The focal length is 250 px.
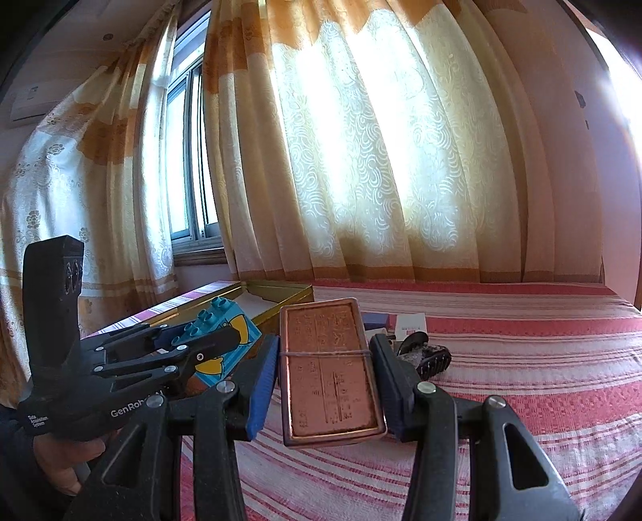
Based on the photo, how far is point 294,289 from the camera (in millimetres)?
468

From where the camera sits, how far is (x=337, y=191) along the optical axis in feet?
1.92

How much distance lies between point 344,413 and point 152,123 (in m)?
1.30

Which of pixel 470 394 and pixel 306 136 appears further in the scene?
pixel 306 136

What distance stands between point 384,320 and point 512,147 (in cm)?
43.3

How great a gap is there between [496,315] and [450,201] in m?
0.24

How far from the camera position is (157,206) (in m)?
0.89

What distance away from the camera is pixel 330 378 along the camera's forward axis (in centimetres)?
9.7

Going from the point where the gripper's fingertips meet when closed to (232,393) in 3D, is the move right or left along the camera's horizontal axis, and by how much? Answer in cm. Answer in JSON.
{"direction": "left", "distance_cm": 3.1}

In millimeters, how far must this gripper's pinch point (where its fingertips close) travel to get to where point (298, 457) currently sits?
107

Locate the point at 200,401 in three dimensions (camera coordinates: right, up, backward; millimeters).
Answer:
(-40, -41, -65)

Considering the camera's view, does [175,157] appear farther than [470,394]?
Yes

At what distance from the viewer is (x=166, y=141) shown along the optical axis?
91.9cm

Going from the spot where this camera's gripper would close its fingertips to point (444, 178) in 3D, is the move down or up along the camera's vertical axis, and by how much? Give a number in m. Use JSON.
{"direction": "up", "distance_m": 0.231}

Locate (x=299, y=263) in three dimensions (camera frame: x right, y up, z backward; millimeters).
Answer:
(-63, 32, -647)

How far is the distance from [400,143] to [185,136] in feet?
3.26

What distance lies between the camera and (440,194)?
1.440ft

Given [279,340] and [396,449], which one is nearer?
[279,340]

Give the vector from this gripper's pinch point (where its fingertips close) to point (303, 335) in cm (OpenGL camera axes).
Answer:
(-1.1, 0.8, 1.5)

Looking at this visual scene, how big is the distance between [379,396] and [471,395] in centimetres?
16.2

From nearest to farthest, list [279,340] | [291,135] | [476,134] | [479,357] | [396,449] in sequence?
[279,340] < [396,449] < [479,357] < [476,134] < [291,135]

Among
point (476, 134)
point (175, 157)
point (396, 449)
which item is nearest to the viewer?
point (396, 449)

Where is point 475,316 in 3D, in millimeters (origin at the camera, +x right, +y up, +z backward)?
(235, -62, -329)

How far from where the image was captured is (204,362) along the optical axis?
5.60 inches

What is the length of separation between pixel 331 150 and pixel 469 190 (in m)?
0.33

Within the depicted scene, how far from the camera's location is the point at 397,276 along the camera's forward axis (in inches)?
21.41

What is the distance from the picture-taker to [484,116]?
339 millimetres
